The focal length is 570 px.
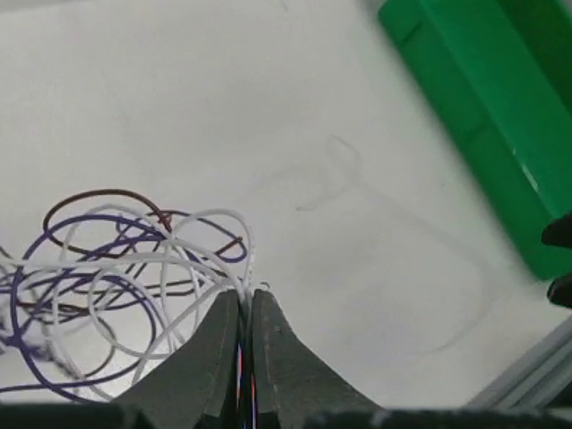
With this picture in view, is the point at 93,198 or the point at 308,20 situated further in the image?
the point at 308,20

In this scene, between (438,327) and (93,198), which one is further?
(438,327)

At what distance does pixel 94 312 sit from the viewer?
14.80 inches

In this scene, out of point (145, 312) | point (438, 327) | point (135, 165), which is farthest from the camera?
point (438, 327)

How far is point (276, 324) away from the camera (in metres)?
0.12

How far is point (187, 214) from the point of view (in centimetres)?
44.1

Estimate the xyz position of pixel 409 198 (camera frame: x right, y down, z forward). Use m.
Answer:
(0.116, -0.014, 0.563)

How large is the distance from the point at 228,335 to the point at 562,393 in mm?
547

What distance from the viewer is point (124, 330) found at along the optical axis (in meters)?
0.38

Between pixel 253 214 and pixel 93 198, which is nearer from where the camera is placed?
pixel 93 198

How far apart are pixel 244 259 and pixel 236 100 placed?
0.15m

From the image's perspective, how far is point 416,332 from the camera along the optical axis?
1.651 feet

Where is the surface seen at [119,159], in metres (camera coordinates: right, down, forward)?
(-0.132, -0.042, 0.431)

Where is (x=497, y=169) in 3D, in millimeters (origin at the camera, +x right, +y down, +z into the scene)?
(211, -44, 594)

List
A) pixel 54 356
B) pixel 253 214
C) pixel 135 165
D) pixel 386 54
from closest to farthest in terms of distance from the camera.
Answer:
pixel 54 356 → pixel 135 165 → pixel 253 214 → pixel 386 54

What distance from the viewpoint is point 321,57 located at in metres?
0.58

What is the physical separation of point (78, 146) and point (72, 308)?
0.12m

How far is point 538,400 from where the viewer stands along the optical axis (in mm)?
539

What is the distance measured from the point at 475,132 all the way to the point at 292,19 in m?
0.22

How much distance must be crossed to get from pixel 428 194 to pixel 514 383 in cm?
19.6

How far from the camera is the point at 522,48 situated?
2.532 ft

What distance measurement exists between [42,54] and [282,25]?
0.24 meters

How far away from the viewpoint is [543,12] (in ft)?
2.44
